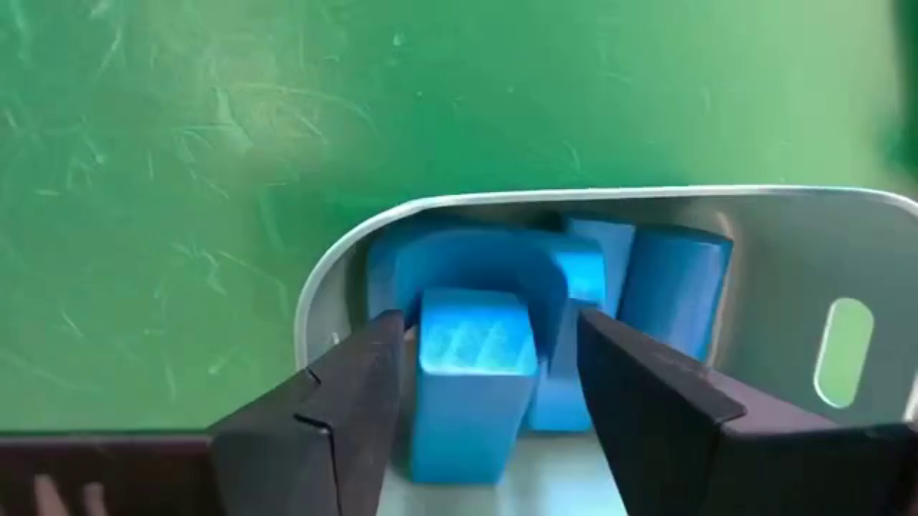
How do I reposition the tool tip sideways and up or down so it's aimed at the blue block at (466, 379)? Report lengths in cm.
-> Left: 0.7 centimetres and down: 1.2 centimetres.
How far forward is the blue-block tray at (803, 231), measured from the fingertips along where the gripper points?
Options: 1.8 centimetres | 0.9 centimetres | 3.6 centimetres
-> 3.6 centimetres
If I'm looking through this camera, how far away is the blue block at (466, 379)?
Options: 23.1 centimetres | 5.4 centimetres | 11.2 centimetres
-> 11.2 centimetres
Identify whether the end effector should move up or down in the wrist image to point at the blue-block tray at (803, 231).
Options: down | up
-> up
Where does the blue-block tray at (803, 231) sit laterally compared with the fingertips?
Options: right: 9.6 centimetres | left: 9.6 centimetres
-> right: 9.6 centimetres
